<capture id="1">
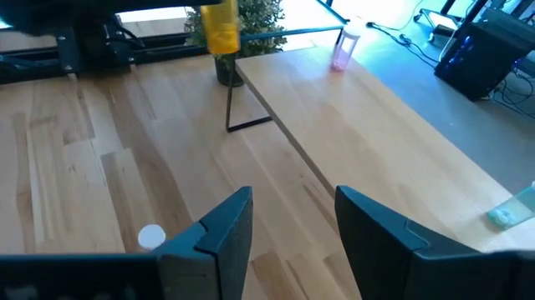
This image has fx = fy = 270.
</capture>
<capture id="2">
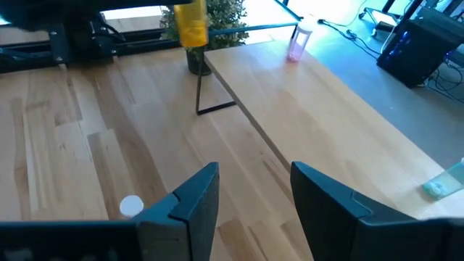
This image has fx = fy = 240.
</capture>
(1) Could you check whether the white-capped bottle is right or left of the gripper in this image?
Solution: Left
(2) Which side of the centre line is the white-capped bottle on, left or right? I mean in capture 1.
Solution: Left
